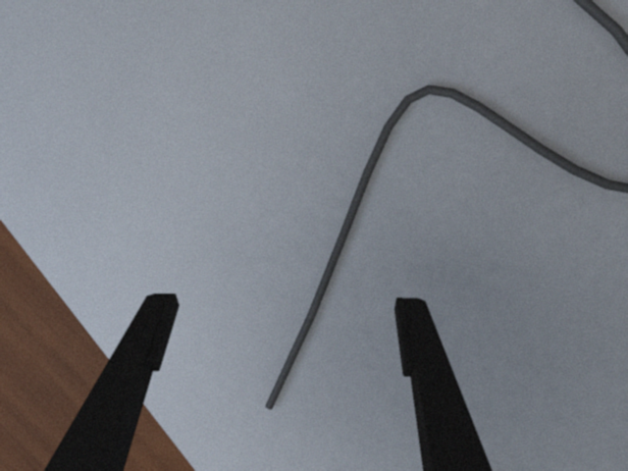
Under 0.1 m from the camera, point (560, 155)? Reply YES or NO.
NO
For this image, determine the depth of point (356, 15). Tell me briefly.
It's 0.198 m away.
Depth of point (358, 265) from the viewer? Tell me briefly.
It's about 0.213 m away.
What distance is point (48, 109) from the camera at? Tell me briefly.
Looks like 0.236 m.
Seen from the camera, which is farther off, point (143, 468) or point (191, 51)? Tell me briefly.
I think point (143, 468).
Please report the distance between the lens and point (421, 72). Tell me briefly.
Looks like 0.196 m.
